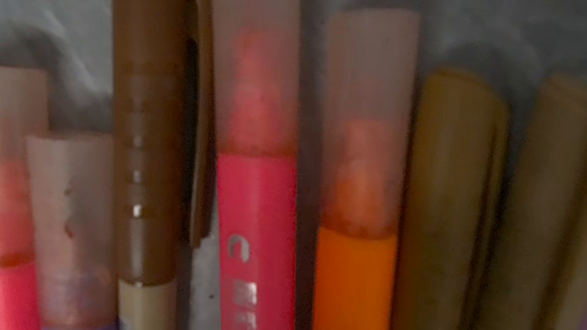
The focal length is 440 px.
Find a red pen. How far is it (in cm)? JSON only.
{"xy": [244, 186], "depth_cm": 7.6}
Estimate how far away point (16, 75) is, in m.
0.083
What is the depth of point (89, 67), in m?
0.088
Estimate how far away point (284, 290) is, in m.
0.081
